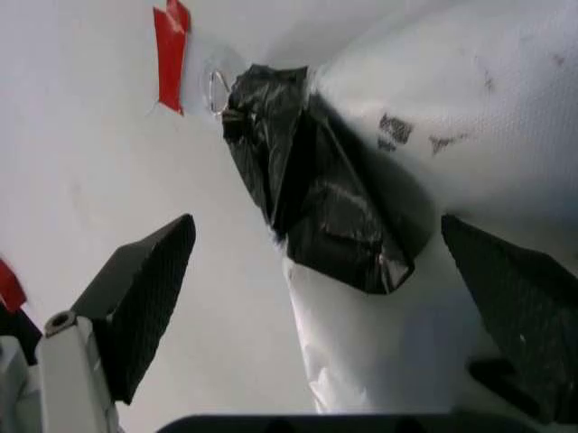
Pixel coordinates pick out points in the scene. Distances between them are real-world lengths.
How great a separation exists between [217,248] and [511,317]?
8.54 inches

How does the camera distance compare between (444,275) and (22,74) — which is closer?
(444,275)

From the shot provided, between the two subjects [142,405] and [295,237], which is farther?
[142,405]

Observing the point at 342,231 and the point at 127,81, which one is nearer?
the point at 342,231

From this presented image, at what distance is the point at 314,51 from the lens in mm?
149

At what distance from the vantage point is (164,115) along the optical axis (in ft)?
0.750

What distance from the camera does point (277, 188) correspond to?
0.146m

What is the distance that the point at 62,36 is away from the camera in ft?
0.876

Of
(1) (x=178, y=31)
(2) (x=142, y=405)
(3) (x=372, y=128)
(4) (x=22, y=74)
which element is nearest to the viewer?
(3) (x=372, y=128)

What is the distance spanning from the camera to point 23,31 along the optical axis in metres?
0.301

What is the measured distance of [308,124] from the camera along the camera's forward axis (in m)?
0.131

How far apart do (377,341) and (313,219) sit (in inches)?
2.21

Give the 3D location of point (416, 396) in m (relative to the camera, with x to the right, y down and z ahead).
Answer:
(0.064, 0.065, 0.142)

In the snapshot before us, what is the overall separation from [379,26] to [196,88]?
5.01 inches

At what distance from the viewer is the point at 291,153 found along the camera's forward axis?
0.449ft

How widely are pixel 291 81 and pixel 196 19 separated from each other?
89 millimetres

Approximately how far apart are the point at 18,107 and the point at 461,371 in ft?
1.689

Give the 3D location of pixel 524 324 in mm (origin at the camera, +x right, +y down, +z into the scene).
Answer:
(65, 21, 79)

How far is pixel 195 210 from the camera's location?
254 mm

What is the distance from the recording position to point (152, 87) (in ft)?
0.735

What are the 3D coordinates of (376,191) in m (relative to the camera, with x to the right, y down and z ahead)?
(0.039, -0.009, 0.127)

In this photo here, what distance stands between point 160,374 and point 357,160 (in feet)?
1.498

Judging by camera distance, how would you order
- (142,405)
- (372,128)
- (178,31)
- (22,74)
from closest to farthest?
(372,128) → (178,31) → (22,74) → (142,405)
